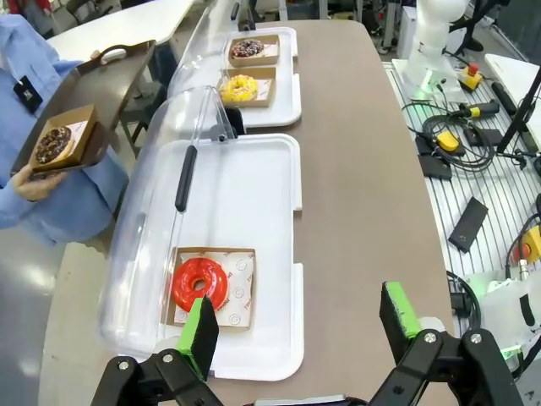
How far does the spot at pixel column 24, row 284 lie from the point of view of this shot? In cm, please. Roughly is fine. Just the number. 143
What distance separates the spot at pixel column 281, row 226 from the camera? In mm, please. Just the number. 529
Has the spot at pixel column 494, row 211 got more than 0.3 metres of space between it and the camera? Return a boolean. True
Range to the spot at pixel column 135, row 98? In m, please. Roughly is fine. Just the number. 1.59
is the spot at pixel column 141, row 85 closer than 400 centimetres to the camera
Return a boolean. True
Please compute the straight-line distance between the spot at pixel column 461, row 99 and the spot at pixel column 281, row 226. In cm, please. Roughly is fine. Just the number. 81
